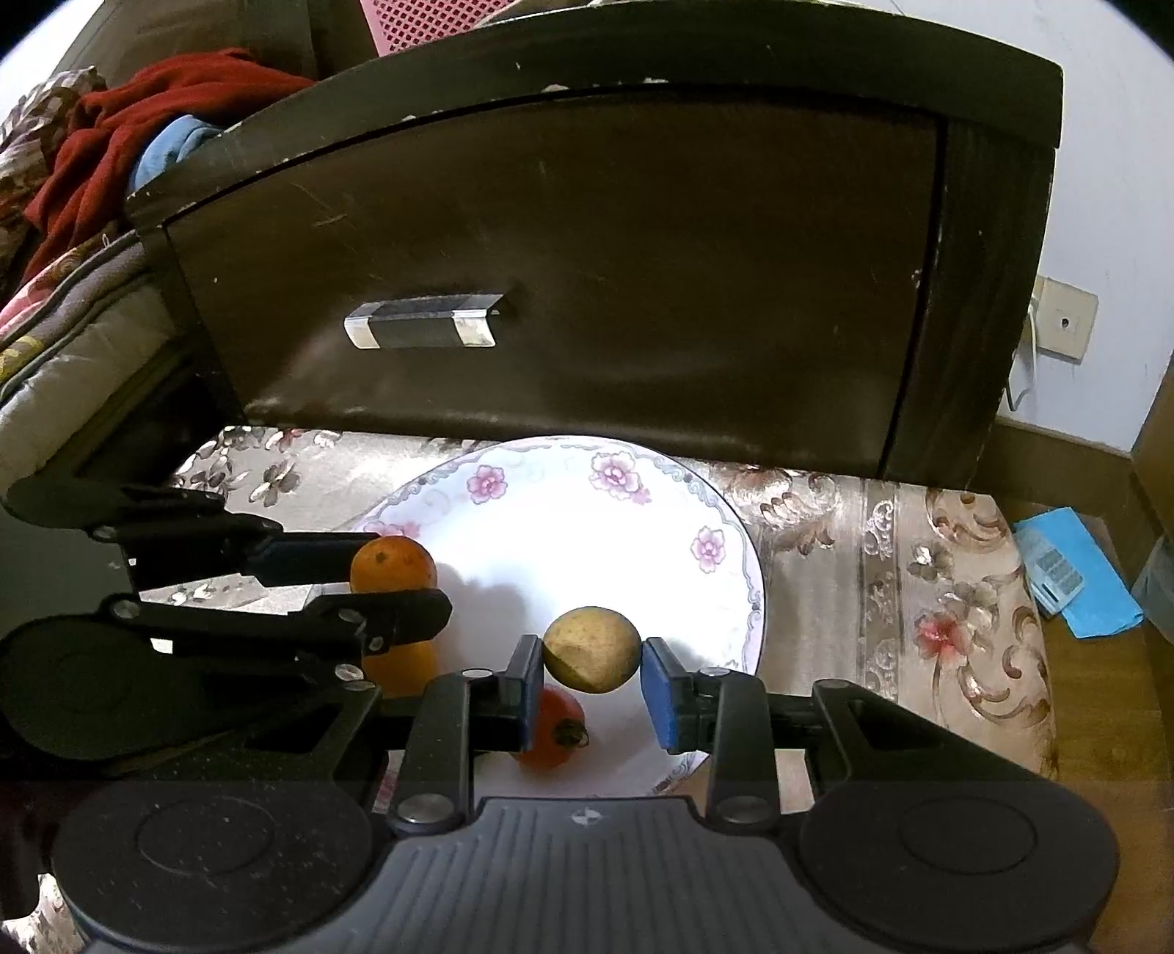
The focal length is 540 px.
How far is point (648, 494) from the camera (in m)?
0.231
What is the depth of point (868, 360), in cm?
19.9
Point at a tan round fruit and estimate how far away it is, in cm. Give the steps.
Pixel: (593, 643)
Opposite edges: (592, 606), (592, 693)
Span in pixels = 693 - 606 = 87 px
Real span ≈ 2.3 cm
Depth = focal length * real span / span in pixels = 540 * 2.3 / 87 = 14.3 cm
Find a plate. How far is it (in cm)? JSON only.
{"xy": [536, 528], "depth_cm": 24.7}
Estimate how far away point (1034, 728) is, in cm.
14.3
